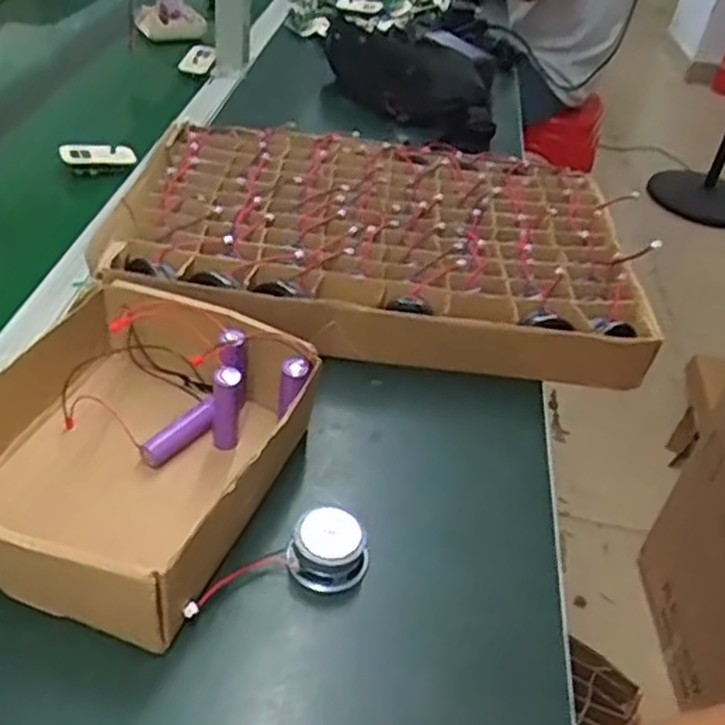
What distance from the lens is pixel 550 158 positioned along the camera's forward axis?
68.66 inches

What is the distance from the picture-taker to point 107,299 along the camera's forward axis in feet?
1.883

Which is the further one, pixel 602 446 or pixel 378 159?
pixel 602 446

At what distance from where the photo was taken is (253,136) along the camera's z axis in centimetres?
83.3

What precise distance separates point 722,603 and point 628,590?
0.269 metres

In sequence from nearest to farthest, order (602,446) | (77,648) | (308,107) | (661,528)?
1. (77,648)
2. (308,107)
3. (661,528)
4. (602,446)

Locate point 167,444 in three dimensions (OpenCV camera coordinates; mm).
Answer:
(-133, 56, 536)

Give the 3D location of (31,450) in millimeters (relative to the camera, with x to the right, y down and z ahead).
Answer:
(-225, 60, 533)

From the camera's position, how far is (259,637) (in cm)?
44.8

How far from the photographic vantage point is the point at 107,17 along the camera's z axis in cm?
161.5

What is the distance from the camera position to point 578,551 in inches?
57.57

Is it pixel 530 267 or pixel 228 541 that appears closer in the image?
pixel 228 541

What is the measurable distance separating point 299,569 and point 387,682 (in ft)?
0.269

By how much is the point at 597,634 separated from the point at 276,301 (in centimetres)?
94.2

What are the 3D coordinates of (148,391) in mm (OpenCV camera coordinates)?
(-161, 22, 590)

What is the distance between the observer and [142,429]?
1.930 ft

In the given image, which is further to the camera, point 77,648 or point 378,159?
point 378,159

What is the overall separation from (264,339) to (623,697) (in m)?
0.953

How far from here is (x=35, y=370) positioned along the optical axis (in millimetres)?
521

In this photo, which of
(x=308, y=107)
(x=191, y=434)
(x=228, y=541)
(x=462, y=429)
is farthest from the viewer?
(x=308, y=107)

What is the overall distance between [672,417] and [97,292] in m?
1.359

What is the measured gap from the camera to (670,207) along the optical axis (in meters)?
2.341
